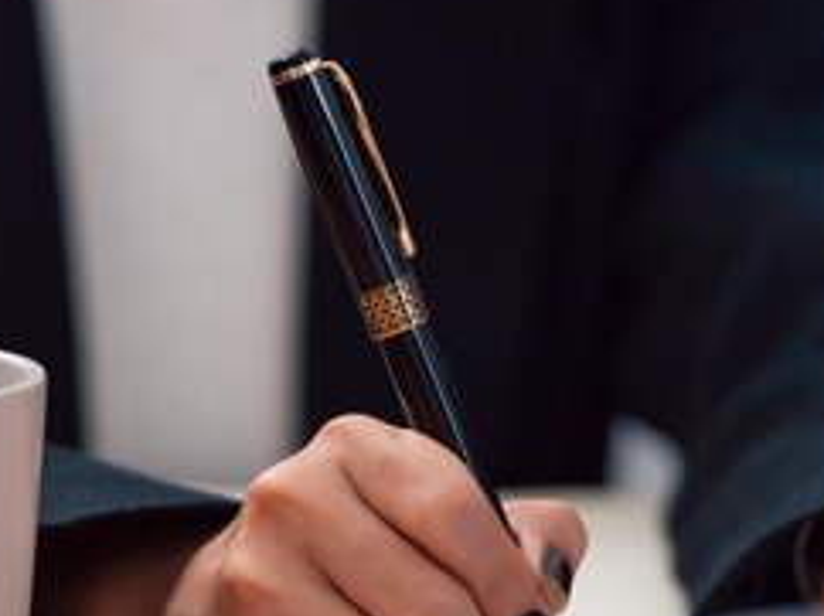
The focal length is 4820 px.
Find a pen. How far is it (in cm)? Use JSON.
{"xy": [393, 297], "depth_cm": 95.8}
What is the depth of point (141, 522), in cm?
99.5
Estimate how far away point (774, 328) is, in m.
1.25
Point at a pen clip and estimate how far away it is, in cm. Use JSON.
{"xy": [372, 154], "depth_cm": 95.9}
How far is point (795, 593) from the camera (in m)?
1.06
